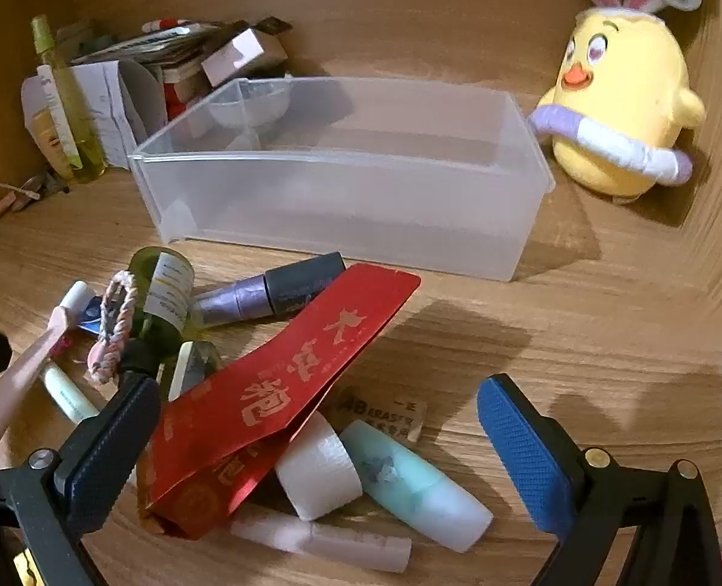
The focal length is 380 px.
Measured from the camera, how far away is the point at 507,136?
272 millimetres

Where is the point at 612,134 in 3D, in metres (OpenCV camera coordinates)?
(0.187, -0.110, 0.210)

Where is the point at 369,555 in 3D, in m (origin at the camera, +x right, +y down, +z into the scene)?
(0.006, 0.096, 0.113)

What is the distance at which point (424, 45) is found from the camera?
342 mm

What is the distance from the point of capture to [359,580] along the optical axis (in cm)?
11.6

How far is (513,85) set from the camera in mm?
351

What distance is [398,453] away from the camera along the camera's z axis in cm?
13.7

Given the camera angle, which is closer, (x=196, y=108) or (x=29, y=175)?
(x=196, y=108)

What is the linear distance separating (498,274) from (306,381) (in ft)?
0.484

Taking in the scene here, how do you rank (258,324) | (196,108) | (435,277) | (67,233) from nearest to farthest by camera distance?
(258,324), (435,277), (196,108), (67,233)

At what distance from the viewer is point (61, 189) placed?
1.101 feet

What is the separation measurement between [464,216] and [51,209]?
1.396ft

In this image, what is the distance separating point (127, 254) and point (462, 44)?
38.8 centimetres

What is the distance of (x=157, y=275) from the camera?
174 mm

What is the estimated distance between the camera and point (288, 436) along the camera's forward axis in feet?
0.384

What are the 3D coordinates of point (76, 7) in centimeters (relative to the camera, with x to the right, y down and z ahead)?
(-41.8, -43.5, 31.7)

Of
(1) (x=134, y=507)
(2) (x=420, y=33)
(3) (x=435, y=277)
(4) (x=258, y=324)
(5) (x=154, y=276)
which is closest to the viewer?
(1) (x=134, y=507)

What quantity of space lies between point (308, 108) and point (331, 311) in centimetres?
24.6

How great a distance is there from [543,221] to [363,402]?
0.203 m

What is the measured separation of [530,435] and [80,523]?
104 mm

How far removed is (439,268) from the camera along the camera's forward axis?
22.8cm

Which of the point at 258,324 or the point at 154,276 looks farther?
the point at 258,324
